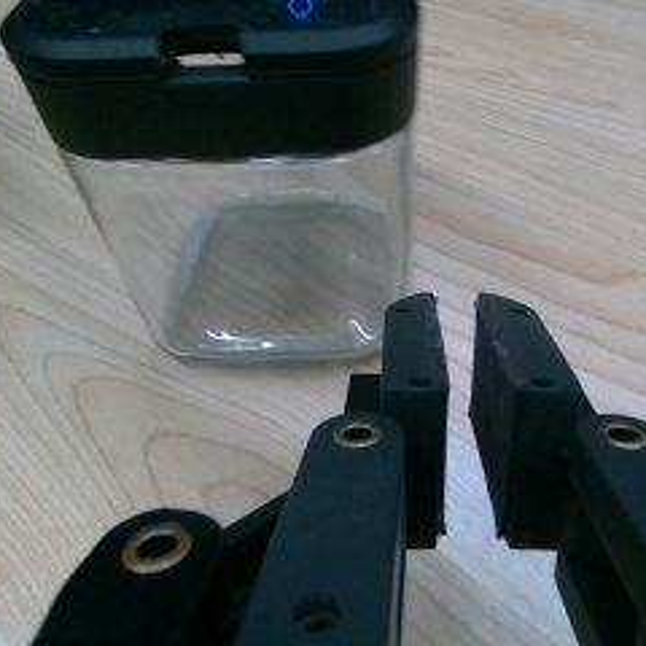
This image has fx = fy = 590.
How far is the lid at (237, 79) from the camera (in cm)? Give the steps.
Real span ≈ 6.3 cm
Edge pixels: (25, 79), (415, 79)
Span in pixels = 415 - 25 = 390 px
Distance from the camera = focal length · real span / span in pixels = 590 · 6.3 / 390 = 9.5 cm
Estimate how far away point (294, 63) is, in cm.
9.3
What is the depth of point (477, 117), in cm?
24.6
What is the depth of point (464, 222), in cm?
19.9
